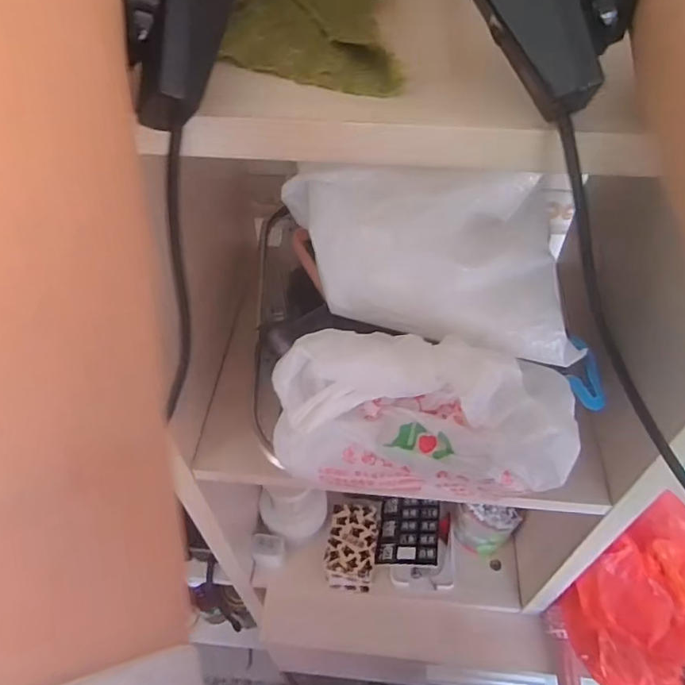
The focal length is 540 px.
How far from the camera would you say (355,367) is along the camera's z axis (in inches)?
12.88

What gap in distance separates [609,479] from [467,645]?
377mm

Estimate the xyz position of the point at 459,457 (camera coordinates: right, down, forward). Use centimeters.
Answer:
(7.1, 7.0, 32.7)

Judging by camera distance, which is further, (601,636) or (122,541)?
(601,636)

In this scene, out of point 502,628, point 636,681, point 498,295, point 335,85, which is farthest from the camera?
point 502,628

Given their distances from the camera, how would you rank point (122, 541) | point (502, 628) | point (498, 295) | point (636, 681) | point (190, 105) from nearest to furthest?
point (122, 541) → point (190, 105) → point (498, 295) → point (636, 681) → point (502, 628)

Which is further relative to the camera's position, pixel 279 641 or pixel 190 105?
pixel 279 641

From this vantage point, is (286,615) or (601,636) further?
(286,615)

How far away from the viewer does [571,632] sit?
0.60m

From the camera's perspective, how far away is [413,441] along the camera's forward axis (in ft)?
1.10

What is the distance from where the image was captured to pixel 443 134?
0.750ft

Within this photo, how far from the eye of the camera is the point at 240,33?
0.26 metres

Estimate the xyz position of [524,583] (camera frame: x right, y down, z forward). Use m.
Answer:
(0.233, 0.308, 0.688)

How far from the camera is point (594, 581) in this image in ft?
1.99

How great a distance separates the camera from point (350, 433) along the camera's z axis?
13.51 inches

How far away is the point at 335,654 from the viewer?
2.382ft

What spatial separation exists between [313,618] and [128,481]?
661mm

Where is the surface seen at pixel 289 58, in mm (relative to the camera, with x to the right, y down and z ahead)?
(-24, -127, 242)

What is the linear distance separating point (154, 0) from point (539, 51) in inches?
5.11

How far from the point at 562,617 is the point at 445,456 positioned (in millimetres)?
429

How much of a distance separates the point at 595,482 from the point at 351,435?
0.772ft

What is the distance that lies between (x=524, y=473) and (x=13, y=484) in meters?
0.28

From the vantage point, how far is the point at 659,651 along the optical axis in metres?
0.58
